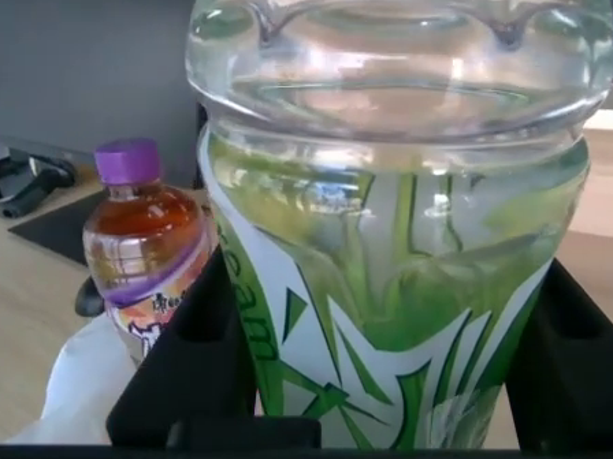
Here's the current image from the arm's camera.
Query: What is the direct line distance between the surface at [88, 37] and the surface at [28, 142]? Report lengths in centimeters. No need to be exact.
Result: 23 centimeters
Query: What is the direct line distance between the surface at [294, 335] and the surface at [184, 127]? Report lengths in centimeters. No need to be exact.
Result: 45 centimeters
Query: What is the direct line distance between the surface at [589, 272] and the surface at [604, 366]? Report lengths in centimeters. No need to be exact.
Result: 46 centimeters
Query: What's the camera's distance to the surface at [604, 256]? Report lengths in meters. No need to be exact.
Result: 0.47 meters
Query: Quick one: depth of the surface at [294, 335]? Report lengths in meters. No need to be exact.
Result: 0.08 meters
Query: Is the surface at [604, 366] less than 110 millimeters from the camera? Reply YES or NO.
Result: YES
